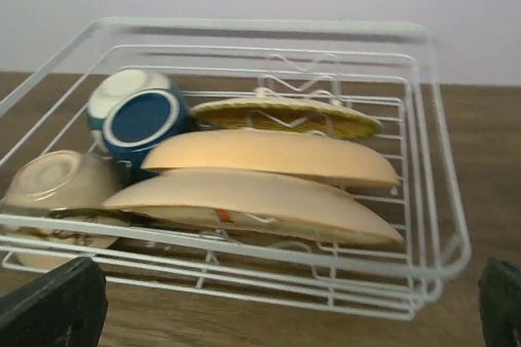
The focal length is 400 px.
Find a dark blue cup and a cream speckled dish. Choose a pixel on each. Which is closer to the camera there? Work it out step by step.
Dark blue cup: at (151, 116), depth ≈ 36.5 cm
Cream speckled dish: at (315, 157), depth ≈ 24.7 cm
Compare the depths: 24.7 < 36.5
Closer: cream speckled dish
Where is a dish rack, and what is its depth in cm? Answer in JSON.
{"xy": [341, 62], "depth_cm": 54.9}
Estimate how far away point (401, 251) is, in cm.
36.2
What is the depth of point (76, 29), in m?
0.569
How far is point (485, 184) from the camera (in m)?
0.415
